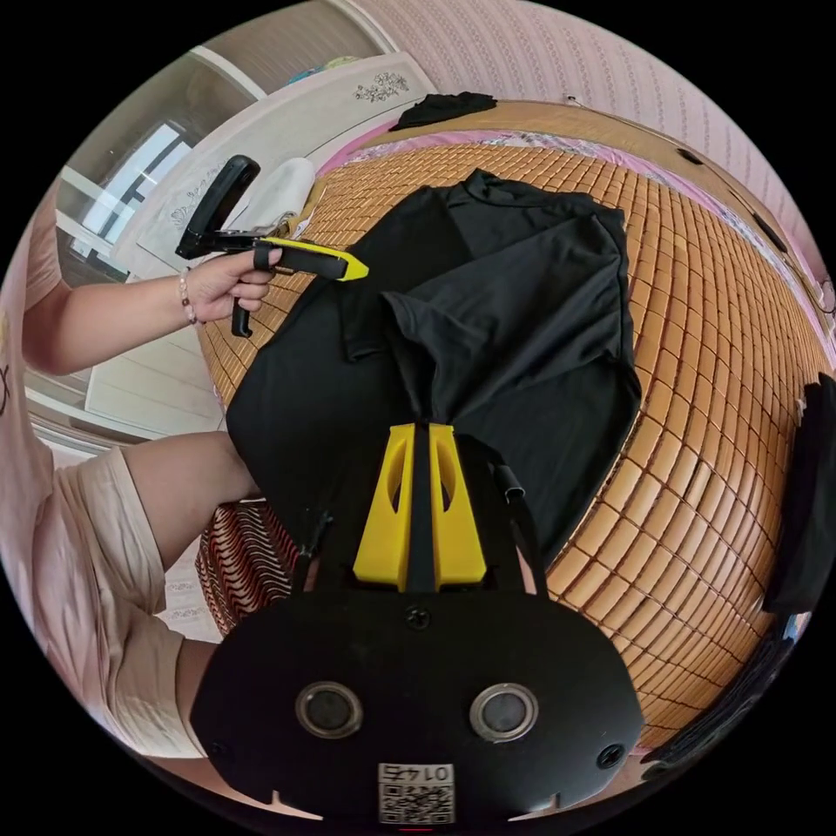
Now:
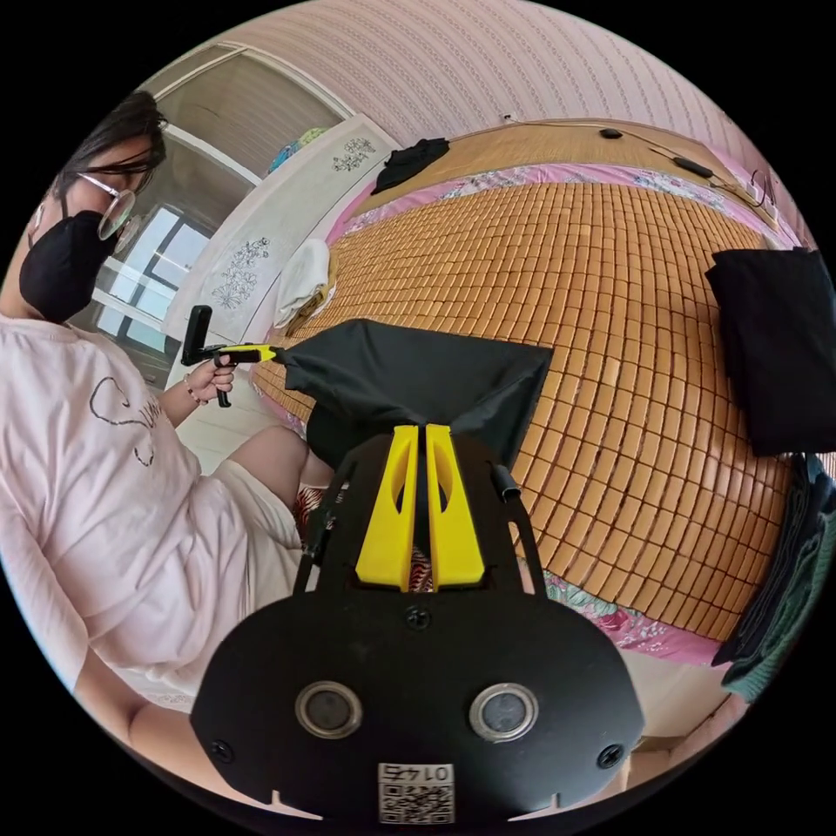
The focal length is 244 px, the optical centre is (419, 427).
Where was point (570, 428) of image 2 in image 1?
[630, 561]
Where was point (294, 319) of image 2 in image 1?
hidden
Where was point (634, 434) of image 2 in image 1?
[694, 577]
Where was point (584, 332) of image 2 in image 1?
[685, 400]
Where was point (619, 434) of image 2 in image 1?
[680, 577]
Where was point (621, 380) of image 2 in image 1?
[708, 498]
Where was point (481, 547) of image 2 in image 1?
on the gripper
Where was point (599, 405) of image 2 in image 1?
[675, 531]
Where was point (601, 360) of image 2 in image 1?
[697, 458]
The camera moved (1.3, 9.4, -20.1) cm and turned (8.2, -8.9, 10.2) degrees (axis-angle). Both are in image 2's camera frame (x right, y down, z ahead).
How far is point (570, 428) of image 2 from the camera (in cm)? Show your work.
Same point in image 1: (630, 561)
Lens distortion: too large to triangulate
Estimated depth ≈ 29.7 cm
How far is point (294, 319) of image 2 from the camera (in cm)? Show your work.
Same point in image 1: hidden, so can't triangulate
Estimated depth ≈ 86.7 cm
